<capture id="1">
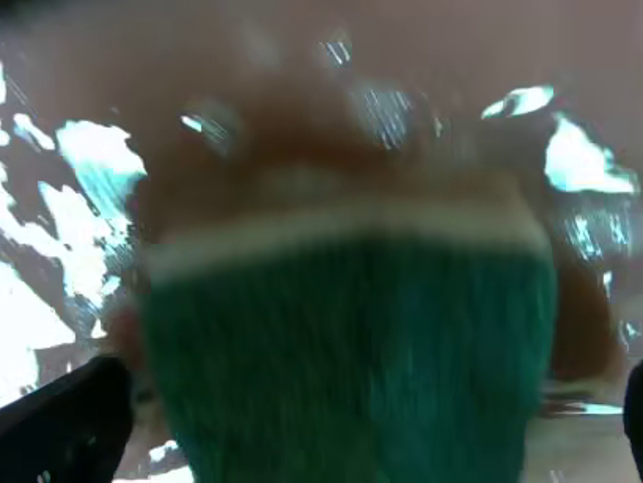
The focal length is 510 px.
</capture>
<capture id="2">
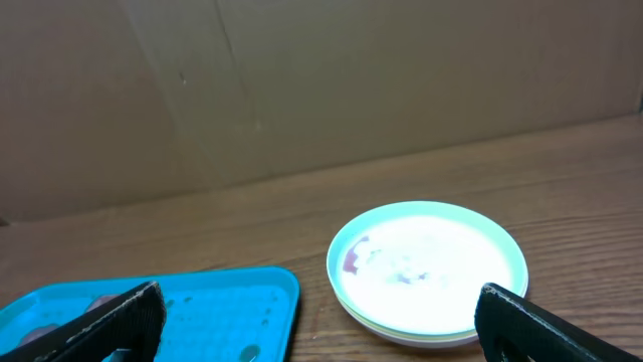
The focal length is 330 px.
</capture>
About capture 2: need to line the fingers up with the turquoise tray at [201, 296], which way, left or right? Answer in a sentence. In the photo, the turquoise tray at [201, 296] is found to the left of the gripper.
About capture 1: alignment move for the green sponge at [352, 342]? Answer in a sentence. Lining up the fingers on the green sponge at [352, 342] means moving them 0.1 inches to the left and 0.7 inches up.
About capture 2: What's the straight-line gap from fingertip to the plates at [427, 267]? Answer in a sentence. The gap from the gripper tips to the plates at [427, 267] is around 10.6 inches.
